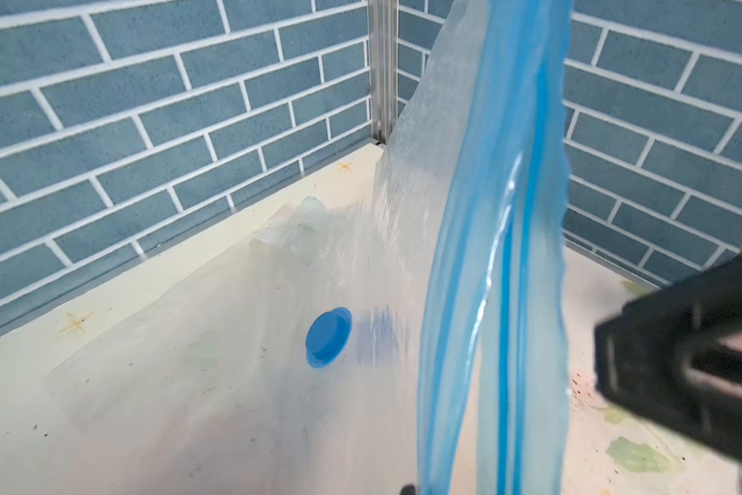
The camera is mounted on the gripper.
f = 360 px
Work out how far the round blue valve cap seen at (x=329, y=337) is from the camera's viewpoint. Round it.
Looks like 37 cm.
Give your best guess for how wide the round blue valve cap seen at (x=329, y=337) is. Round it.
Looks like 4 cm.
